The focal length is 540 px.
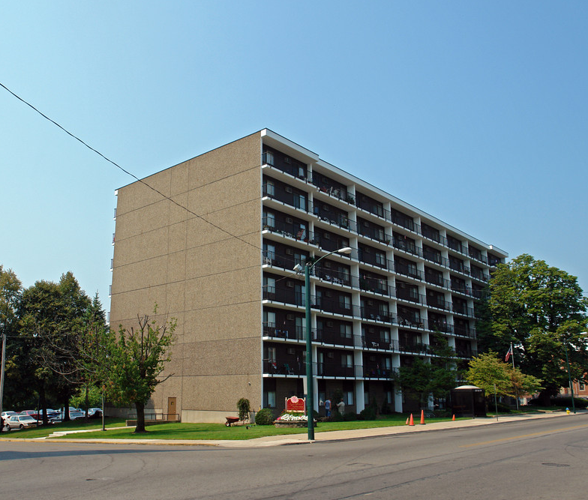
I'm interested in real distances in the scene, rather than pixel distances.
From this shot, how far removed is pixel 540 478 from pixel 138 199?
46622 mm

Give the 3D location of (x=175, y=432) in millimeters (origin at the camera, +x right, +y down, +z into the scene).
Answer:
(-6734, 10438, 30811)

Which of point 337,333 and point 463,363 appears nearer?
point 337,333

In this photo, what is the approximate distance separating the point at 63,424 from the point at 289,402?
2995 centimetres

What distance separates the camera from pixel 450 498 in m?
9.11

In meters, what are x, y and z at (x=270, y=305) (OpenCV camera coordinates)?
(-1.78, 4.19, 40.61)

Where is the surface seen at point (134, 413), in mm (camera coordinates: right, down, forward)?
(-13931, 14297, 47292)

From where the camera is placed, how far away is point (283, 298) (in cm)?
4225

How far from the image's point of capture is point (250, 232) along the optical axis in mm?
41652

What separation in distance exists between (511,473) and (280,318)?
30557 mm

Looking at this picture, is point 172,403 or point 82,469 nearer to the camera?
point 82,469

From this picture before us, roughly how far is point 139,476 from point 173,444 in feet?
38.8

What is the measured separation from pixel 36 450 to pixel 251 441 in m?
9.32

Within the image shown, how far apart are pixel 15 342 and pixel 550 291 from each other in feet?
188

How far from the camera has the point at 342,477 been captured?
11.6 m

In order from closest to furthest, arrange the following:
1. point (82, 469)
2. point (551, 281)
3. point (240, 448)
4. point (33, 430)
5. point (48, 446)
point (82, 469), point (240, 448), point (48, 446), point (33, 430), point (551, 281)

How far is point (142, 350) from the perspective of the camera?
32.1 m

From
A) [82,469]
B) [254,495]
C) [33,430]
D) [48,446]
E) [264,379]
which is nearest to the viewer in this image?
[254,495]

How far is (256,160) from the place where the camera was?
1683 inches

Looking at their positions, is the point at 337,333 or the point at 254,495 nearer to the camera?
the point at 254,495

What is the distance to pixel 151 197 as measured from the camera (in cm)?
5090

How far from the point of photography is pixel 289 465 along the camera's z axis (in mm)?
14016

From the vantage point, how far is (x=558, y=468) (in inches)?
505
